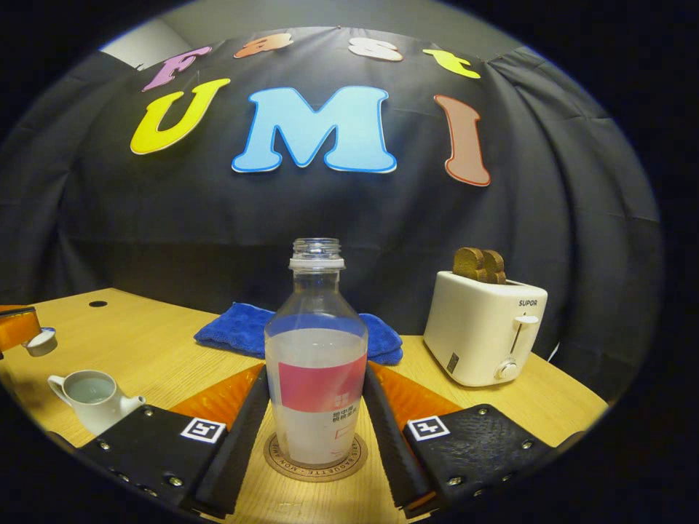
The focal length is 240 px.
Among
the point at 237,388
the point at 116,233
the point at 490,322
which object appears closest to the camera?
the point at 237,388

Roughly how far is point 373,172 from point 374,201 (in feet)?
0.23

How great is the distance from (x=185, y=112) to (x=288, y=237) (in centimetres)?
55.2

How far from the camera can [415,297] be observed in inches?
19.39

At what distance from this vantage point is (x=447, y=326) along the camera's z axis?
350mm

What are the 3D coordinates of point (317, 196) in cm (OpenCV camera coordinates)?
(-6.4, -15.5, 46.0)

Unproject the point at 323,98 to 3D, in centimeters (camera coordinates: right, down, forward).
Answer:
(-4.3, -45.9, 44.0)

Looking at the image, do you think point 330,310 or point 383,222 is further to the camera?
point 383,222

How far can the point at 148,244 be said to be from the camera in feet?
1.48

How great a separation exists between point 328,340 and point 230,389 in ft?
0.21

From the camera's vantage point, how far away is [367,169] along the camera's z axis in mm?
460

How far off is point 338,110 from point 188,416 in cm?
61.9

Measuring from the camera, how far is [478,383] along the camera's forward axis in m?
0.25

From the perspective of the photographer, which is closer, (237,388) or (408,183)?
(237,388)

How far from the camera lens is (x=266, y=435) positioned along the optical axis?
0.16 metres

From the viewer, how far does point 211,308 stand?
48.2 cm

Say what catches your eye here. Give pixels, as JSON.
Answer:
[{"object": "open teapot", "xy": [93, 397]}, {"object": "coaster", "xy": [317, 473]}]

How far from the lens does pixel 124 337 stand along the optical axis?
0.841ft
